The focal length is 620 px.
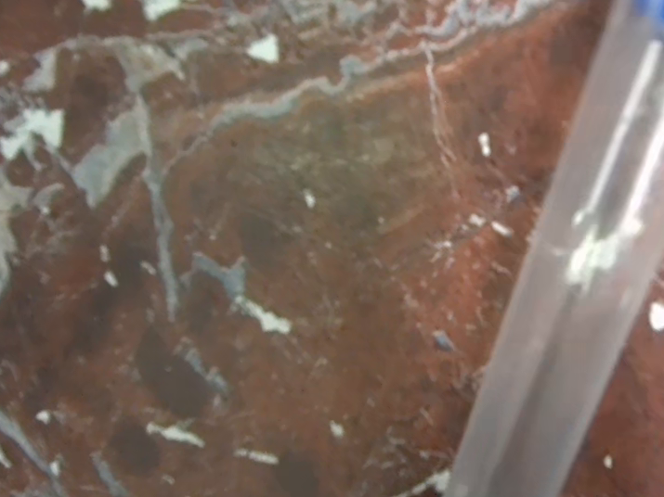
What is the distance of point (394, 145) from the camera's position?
85 mm

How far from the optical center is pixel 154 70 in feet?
0.31

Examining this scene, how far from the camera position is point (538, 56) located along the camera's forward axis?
75mm

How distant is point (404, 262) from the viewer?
0.293 ft

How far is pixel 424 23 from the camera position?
0.08m

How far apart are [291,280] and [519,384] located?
3.6 centimetres

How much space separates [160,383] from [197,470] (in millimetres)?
15

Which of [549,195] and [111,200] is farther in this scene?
[111,200]

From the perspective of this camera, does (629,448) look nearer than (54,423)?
Yes

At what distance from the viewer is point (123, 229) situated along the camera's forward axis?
0.345ft

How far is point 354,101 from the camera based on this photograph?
0.09m

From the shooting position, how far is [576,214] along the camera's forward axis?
0.07 meters

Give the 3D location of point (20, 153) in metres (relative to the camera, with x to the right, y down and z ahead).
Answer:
(-0.046, -0.014, 0.108)

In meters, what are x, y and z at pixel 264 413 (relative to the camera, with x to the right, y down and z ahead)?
(-0.009, 0.024, 0.106)

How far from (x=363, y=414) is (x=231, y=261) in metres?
0.03

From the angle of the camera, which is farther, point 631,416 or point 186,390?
point 186,390
